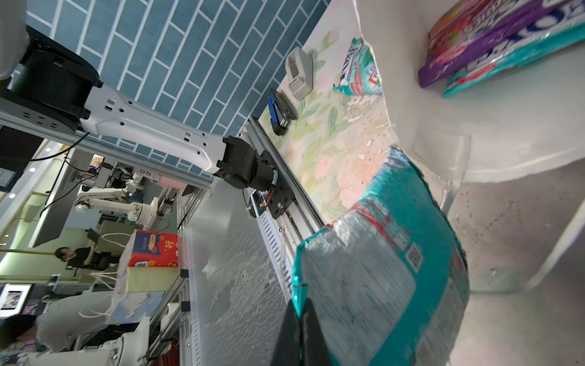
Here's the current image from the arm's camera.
Quick one: depth of pixel (x=257, y=336)?
[1] 40.6 cm [2] 28.9 cm
1
how far is it pixel (x=523, y=313) to pixel (x=271, y=327)
[1] 12.2 cm [2] 60.3 cm [3] 35.4 cm [4] 20.8 cm
3
Which is the far one, pixel (x=141, y=44) or pixel (x=271, y=327)?
[1] pixel (x=271, y=327) [2] pixel (x=141, y=44)
2
Pixel (x=523, y=313) and pixel (x=500, y=214): which of them is farther from the lens?
[1] pixel (x=500, y=214) [2] pixel (x=523, y=313)
1
From the camera, how far is pixel (x=237, y=257)?
[1] 29.3 cm [2] 53.3 cm
2
Less than 40 cm from the camera: is that where pixel (x=506, y=330) is?
[1] Yes [2] No
1
How much distance lies between pixel (x=141, y=44) and pixel (x=506, y=330), point to point?
[1] 130.8 cm [2] 80.2 cm
2
How far is pixel (x=500, y=214) to pixel (x=257, y=336)?
[1] 83.4 cm [2] 42.8 cm
2
